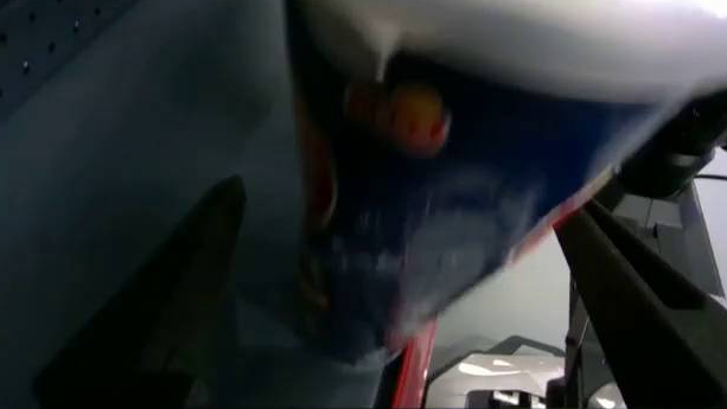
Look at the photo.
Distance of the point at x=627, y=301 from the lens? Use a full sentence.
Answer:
The distance between the lens and the point at x=627, y=301 is 0.085 m.
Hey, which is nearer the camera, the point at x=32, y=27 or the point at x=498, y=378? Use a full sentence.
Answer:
In the comparison between the point at x=32, y=27 and the point at x=498, y=378, the closer to the camera is the point at x=32, y=27.
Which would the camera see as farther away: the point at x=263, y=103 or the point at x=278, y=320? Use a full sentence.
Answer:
Between the point at x=263, y=103 and the point at x=278, y=320, the object deeper in the scene is the point at x=263, y=103.
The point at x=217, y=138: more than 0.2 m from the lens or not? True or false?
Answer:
true
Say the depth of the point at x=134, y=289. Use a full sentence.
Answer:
The estimated depth of the point at x=134, y=289 from the camera is 0.081 m.
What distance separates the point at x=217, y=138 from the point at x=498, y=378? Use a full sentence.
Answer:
Measured in 3D, the distance from the point at x=217, y=138 to the point at x=498, y=378 is 0.908 m.
